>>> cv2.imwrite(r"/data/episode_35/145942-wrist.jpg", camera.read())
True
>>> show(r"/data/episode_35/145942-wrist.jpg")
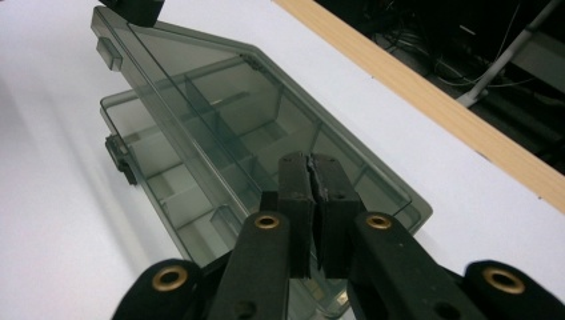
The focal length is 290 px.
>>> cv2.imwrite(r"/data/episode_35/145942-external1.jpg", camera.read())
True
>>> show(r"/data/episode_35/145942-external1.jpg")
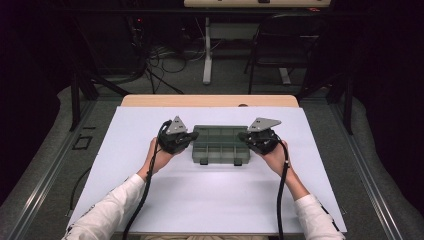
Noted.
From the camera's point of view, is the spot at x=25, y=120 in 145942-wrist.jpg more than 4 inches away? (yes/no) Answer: yes
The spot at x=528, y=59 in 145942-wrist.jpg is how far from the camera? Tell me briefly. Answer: Looks like 48.5 inches.
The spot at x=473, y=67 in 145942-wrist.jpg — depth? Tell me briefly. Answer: About 65.4 inches from the camera.
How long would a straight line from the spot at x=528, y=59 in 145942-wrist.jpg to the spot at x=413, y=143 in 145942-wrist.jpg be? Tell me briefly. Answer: Around 54.6 inches, point to point.
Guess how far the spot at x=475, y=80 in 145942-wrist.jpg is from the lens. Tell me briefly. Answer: Somewhere near 62.3 inches.
